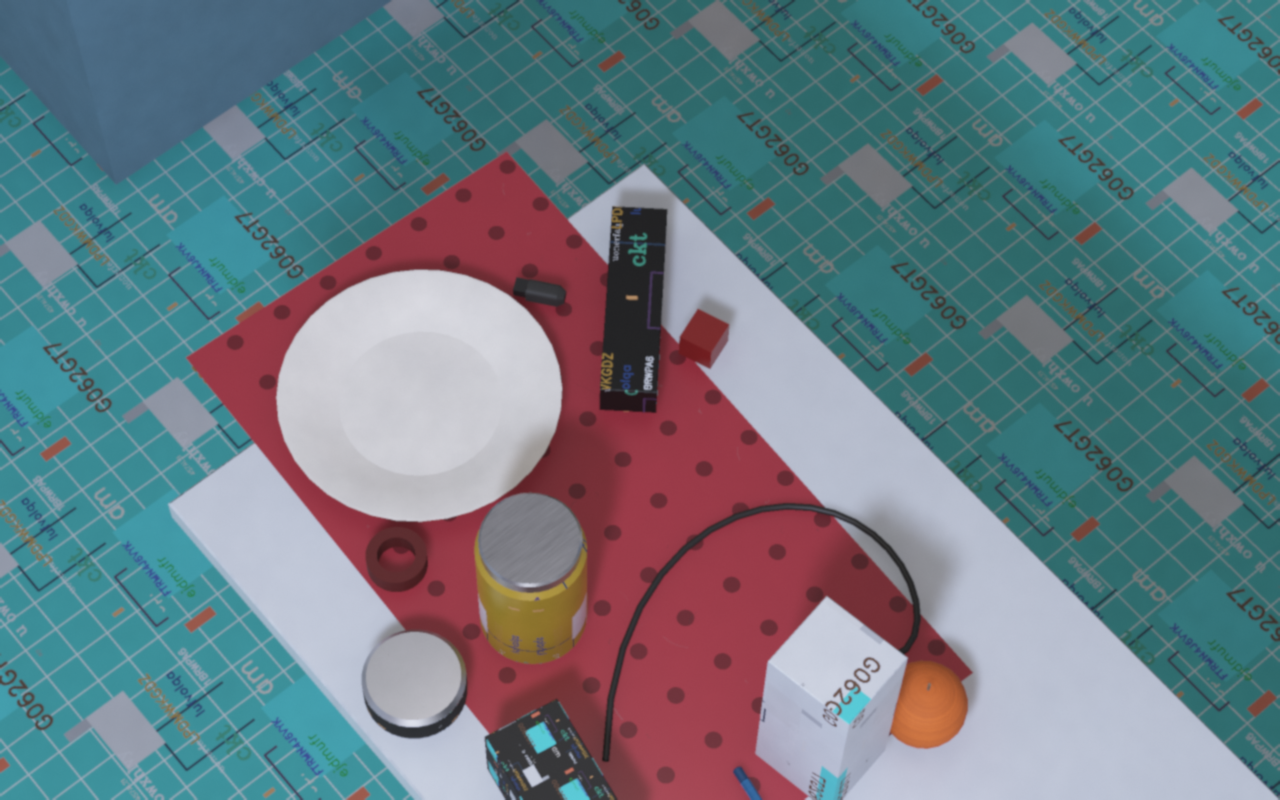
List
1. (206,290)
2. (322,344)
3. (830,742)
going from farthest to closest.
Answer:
(206,290) > (322,344) > (830,742)

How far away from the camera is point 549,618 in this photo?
2.339 m

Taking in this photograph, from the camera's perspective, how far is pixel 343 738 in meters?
3.315

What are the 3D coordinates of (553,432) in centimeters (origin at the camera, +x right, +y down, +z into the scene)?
(-7.3, 2.8, 249.6)

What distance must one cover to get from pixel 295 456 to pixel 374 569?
0.125 m

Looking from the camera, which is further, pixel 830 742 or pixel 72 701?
pixel 72 701

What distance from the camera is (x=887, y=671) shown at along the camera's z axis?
2212mm

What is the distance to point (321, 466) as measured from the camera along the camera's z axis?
248.4cm

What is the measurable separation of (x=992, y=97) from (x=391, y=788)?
118.1 cm

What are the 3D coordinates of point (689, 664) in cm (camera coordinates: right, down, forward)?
(4.1, 21.8, 242.3)

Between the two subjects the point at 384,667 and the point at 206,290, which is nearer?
the point at 384,667

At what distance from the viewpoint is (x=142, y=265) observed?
11.810 feet

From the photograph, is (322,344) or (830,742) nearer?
(830,742)

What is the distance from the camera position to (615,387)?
2.499m

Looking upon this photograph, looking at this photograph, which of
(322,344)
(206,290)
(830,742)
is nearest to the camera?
(830,742)

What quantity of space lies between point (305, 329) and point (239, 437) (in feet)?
3.199

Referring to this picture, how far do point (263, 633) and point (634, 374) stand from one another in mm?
1010

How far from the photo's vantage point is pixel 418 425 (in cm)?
251.8

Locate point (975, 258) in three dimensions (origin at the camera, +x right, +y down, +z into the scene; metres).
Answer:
(0.413, -0.174, 3.621)

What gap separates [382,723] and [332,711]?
3.180ft

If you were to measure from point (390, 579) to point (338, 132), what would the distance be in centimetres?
136.1

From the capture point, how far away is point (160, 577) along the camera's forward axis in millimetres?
3405

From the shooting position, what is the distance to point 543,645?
93.82 inches
